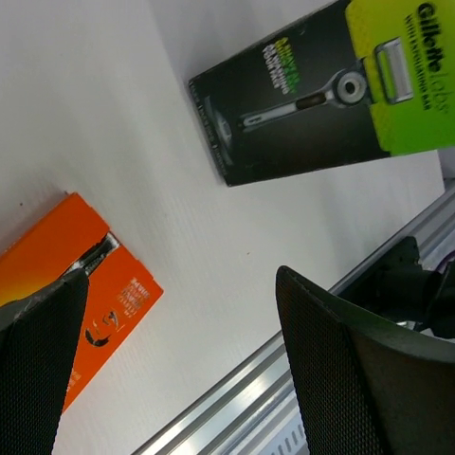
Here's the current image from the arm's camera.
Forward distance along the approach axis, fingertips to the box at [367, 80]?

4.8 in

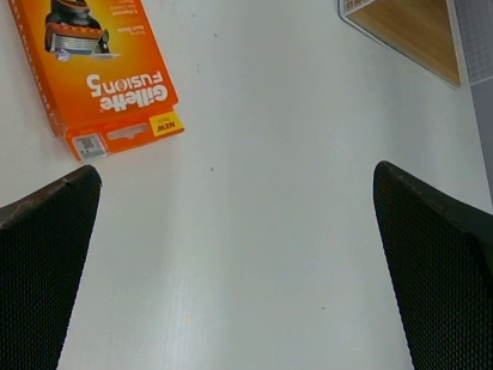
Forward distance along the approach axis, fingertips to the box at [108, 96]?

6.0 in

